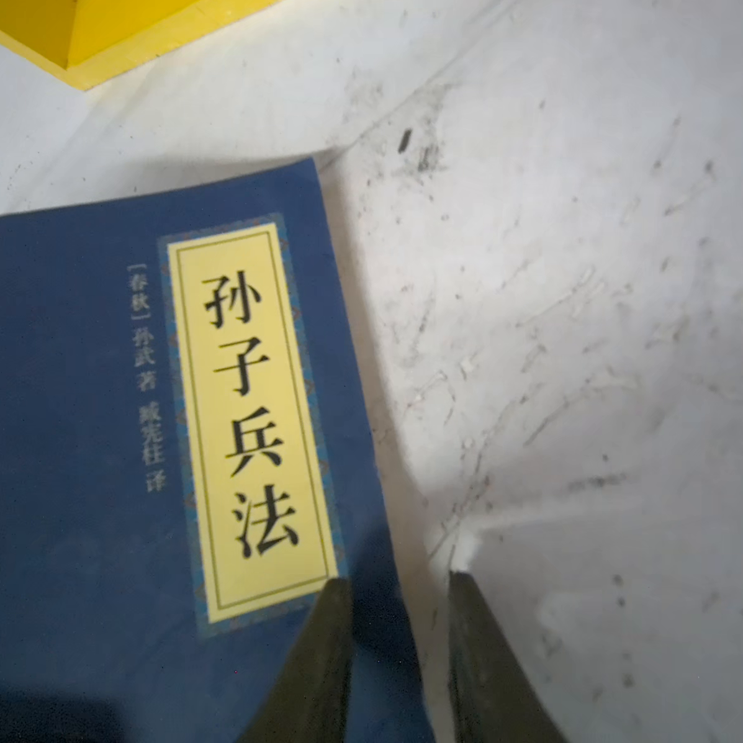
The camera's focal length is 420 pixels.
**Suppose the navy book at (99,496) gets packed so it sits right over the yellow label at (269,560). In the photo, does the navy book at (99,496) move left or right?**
Right

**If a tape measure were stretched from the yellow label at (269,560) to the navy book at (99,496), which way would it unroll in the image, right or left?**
Left

